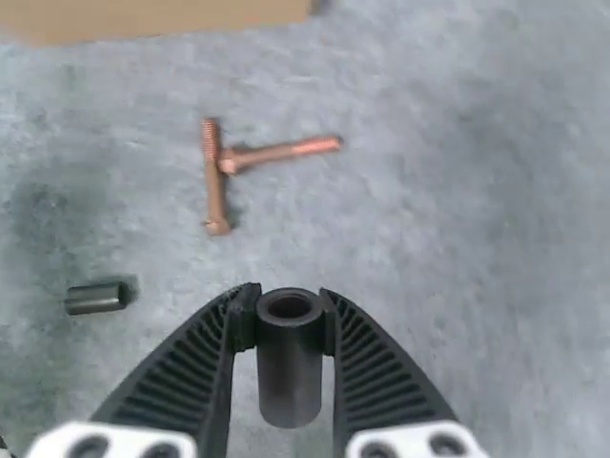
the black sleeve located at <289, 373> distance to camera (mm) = 123
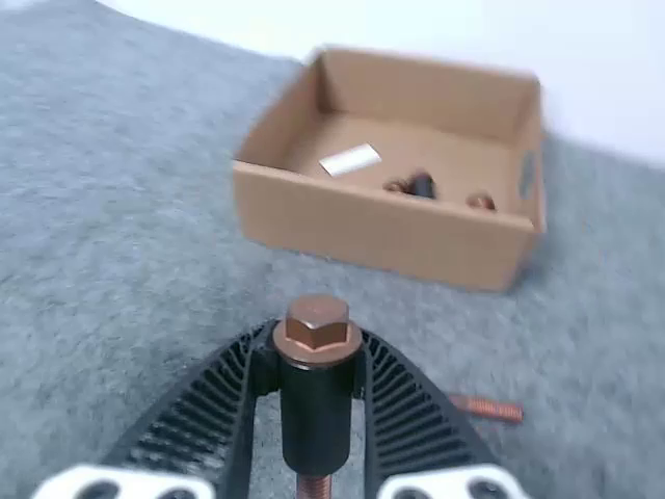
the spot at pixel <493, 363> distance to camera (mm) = 279
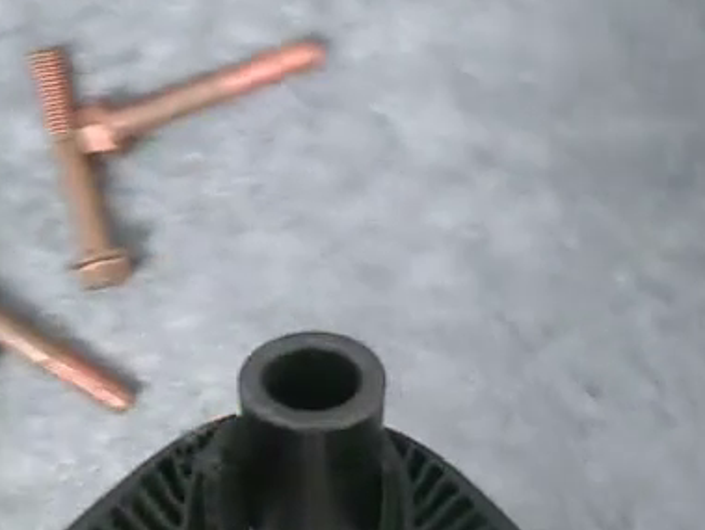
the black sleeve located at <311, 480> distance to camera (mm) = 110
